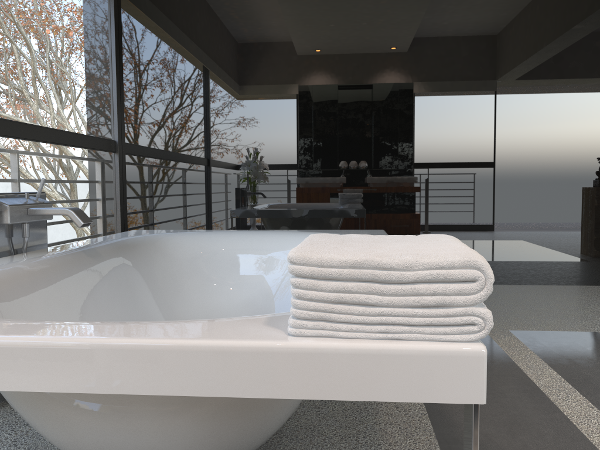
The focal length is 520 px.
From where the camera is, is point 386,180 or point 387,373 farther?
point 386,180

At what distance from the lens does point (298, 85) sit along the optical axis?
12.5 feet

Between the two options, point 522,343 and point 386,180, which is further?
point 386,180

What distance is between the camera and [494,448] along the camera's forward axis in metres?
1.44

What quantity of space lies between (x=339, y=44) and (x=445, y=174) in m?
1.21

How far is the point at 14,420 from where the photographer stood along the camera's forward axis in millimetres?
1636

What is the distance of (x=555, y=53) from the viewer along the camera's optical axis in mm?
3648

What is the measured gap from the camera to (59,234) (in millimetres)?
4564

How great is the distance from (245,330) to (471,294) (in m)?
0.35

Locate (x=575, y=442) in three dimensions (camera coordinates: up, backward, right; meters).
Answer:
(-0.63, -1.47, 0.78)

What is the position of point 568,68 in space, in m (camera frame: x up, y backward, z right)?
(1.06, -3.65, 1.88)

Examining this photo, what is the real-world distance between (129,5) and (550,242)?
3551 mm

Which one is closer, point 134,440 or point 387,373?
point 387,373

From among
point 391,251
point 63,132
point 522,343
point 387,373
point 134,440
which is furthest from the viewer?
point 63,132

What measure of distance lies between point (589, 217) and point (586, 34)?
128 centimetres

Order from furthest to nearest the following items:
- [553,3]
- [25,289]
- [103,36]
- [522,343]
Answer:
[103,36]
[553,3]
[522,343]
[25,289]

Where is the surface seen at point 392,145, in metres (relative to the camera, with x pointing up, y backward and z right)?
(0.54, -3.79, 0.68)

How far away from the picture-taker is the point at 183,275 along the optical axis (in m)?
2.46

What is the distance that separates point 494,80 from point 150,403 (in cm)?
344

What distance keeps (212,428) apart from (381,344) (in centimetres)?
50

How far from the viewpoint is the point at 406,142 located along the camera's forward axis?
3.78 m

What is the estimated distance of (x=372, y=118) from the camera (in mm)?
3787

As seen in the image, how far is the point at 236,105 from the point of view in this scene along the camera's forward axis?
387cm
